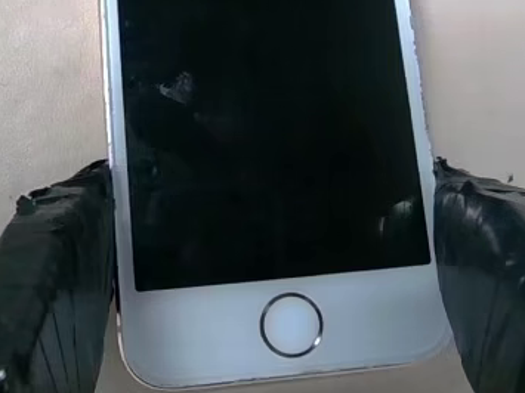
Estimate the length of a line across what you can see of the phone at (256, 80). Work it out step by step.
True size ~ 5.5 cm
Opposite edges: (107, 94), (418, 66)
Size in the image = sqrt((418 - 107)**2 + (94 - 66)**2) = 312 px
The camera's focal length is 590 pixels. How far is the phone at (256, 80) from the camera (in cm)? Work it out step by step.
Distance = focal length * true size / size in the image = 590 * 5.5 / 312 = 10.4 cm
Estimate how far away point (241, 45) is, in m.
0.102
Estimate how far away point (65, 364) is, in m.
0.069
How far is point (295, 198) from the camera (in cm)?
9.9
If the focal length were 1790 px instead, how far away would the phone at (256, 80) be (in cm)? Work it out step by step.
Distance = focal length * true size / size in the image = 1790 * 5.5 / 312 = 31.6 cm
